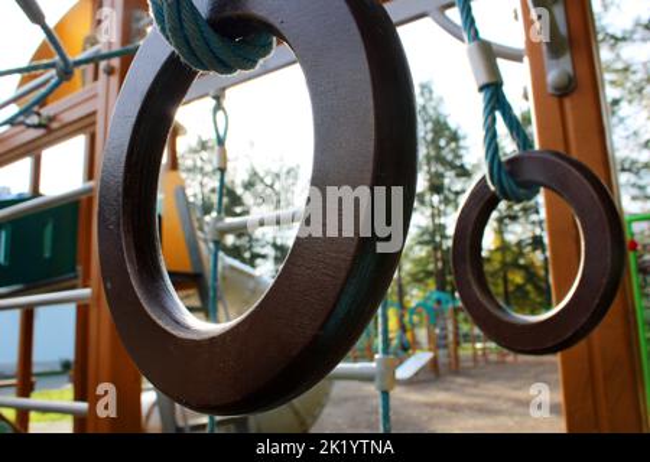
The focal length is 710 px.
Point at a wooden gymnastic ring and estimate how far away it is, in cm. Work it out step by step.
Pixel: (591, 266)
Edges: (517, 351), (572, 159)
Span in the image = sqrt((572 - 517)^2 + (351 - 159)^2) = 200 px
Physical span: about 20.5 cm
Depth = focal length * physical span / span in the image = 710 * 20.5 / 200 = 72.8 cm
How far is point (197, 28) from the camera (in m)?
0.554
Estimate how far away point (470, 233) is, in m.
0.783
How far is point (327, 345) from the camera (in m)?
0.522
